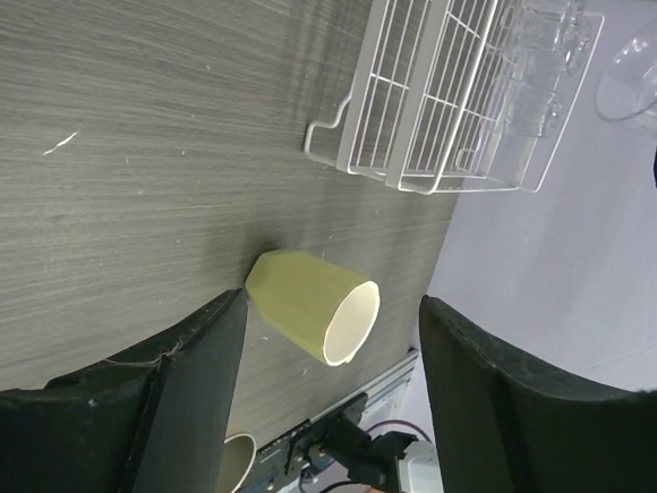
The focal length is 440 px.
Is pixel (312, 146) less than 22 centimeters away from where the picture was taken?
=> no
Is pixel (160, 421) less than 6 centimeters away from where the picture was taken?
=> no
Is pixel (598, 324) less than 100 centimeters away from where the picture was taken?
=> yes
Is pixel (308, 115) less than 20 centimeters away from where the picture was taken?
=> no
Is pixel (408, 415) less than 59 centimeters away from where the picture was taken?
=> no
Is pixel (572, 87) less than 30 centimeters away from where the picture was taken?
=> no
